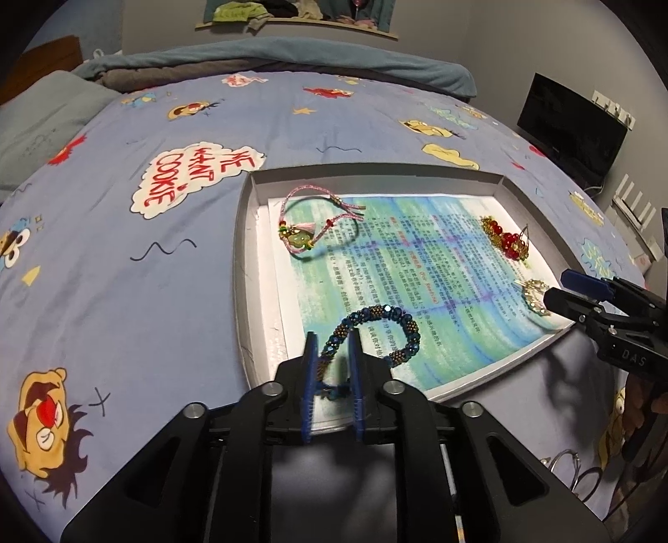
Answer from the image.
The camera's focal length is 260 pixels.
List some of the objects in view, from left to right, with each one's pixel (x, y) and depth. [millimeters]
- white cardboard tray: [269, 334]; 140 mm
- pink string bracelet: [297, 239]; 189 mm
- dark blue beaded bracelet: [410, 327]; 152 mm
- printed paper sheet: [431, 257]; 195 mm
- red beaded jewelry: [515, 247]; 210 mm

